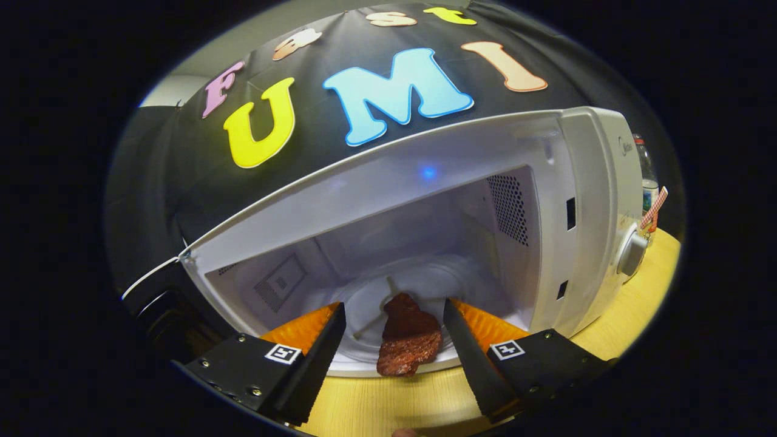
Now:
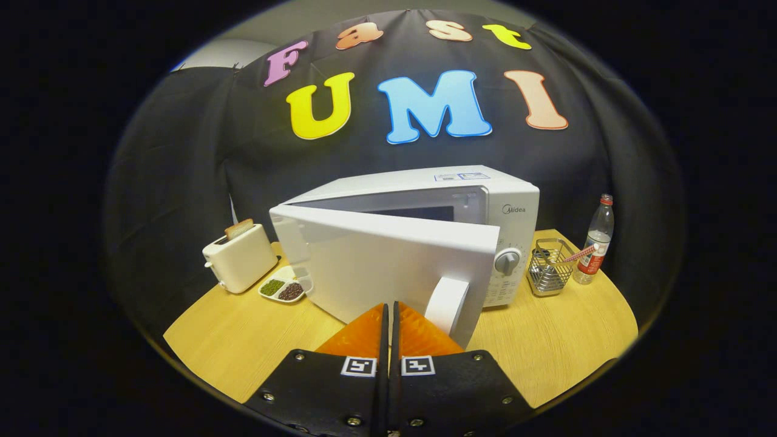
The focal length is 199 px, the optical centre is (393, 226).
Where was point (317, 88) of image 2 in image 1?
[255, 104]
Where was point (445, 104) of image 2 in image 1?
[409, 83]
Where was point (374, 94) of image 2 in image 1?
[320, 94]
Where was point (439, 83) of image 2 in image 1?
[395, 65]
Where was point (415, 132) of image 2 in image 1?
[380, 123]
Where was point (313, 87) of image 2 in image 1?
[250, 105]
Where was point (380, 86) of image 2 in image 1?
[326, 83]
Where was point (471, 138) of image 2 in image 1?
[451, 116]
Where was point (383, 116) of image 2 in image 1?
[336, 115]
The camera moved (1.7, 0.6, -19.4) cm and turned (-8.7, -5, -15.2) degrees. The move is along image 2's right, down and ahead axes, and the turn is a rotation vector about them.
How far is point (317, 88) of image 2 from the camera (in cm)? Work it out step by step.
Match in image 1: (255, 104)
Lens distortion: too large to triangulate
Depth by eye ≈ 56.3 cm
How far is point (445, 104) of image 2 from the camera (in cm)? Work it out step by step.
Match in image 1: (409, 83)
Lens distortion: too large to triangulate
Depth by eye ≈ 49.5 cm
